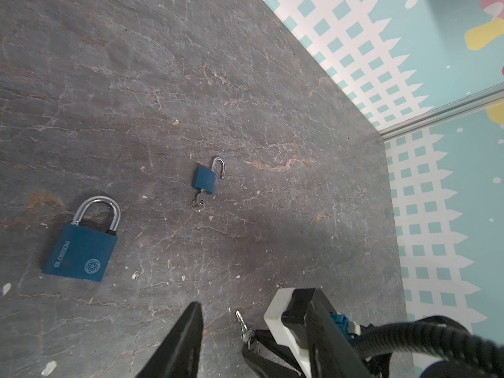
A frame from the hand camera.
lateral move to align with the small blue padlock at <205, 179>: Left: 5.3 cm.
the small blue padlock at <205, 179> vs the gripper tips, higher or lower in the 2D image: Higher.
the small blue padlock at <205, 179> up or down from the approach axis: Down.
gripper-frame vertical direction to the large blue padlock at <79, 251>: Down.
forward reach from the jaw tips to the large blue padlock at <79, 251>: 7.2 cm.
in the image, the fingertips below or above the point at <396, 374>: Above.
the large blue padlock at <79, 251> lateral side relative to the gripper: Left.
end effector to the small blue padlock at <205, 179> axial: 17.8 cm.
